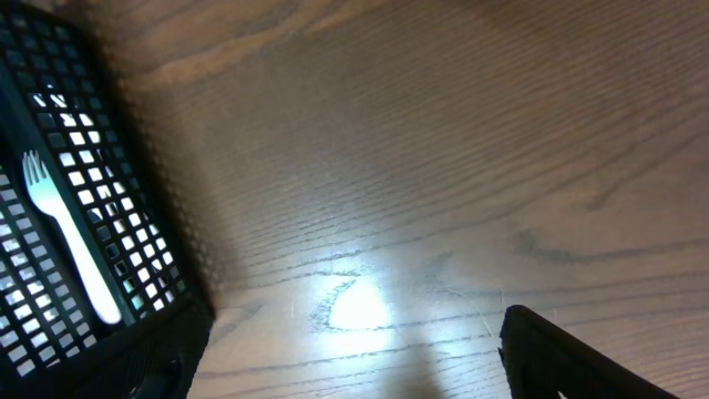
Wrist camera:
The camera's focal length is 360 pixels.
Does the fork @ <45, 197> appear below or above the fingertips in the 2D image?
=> above
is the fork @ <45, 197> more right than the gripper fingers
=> nope
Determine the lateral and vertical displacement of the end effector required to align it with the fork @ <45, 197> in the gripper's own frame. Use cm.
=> 24.3 cm left / 4.6 cm down
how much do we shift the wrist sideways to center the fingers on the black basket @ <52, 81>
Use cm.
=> 18.5 cm left
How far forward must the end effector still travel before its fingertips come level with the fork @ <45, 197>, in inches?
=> ~7.2 in
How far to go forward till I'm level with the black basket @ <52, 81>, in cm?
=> ~15.6 cm
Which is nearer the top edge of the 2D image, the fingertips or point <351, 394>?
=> the fingertips
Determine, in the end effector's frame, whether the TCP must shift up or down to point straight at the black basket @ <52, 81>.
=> up
